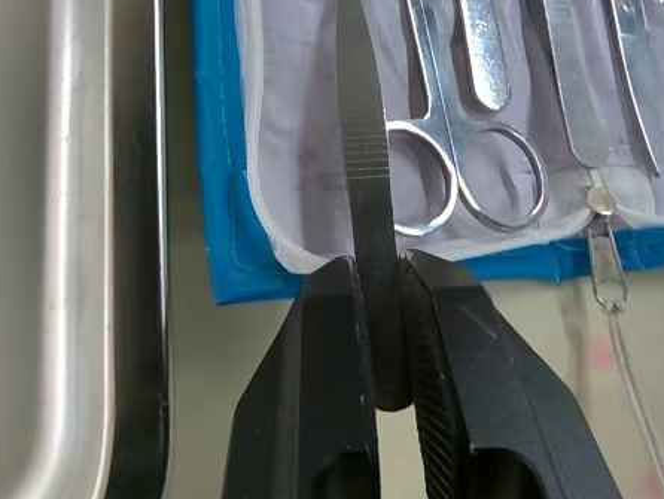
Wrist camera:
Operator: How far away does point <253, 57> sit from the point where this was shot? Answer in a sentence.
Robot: The image puts point <253, 57> at a depth of 12.4 centimetres.
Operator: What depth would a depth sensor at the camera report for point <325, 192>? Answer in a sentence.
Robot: Relative to the camera, point <325, 192> sits at a depth of 11.8 centimetres.
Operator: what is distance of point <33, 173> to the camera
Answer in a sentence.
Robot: From where the picture was taken, point <33, 173> is about 13.2 centimetres away.
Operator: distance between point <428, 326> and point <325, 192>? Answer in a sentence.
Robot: Point <428, 326> and point <325, 192> are 4.8 centimetres apart.
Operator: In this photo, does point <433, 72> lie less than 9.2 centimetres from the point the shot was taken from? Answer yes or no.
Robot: no
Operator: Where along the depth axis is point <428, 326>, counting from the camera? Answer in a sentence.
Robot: From the lens, point <428, 326> is about 7.7 centimetres away.
